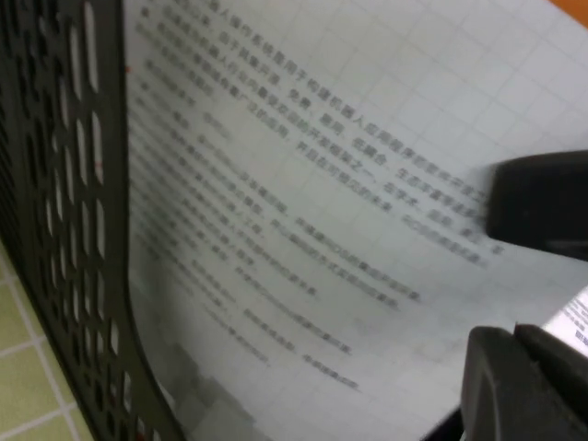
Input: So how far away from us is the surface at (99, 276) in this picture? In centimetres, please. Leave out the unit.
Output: 23.9
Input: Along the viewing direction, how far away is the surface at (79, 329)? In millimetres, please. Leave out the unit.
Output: 279
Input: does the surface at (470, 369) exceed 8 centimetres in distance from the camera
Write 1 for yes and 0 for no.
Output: 1
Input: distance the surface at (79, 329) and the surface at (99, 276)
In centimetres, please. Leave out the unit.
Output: 5.5
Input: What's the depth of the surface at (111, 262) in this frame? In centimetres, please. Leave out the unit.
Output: 22.6
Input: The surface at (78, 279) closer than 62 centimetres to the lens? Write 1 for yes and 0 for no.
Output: 1
